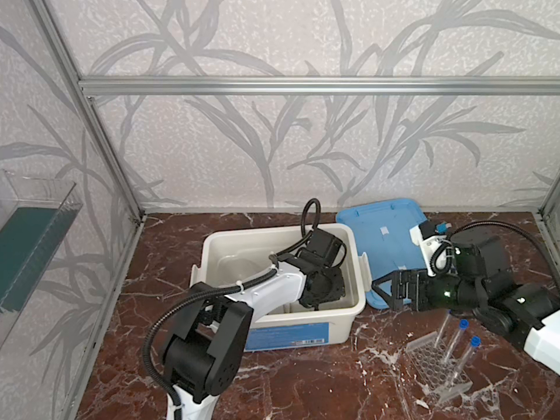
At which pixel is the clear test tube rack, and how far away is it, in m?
(436, 371), 0.909 m
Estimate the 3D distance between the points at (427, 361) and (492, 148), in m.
0.593
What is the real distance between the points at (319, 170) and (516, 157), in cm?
53.1
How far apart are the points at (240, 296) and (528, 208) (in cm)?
101.4
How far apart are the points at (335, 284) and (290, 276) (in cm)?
23.8
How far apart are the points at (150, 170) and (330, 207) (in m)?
0.511
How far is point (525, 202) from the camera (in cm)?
126.9
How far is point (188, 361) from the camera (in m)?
0.557
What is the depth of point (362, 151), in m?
1.137
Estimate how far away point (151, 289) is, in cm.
107.4
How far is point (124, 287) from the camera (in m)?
1.077
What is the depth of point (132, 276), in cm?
109.8
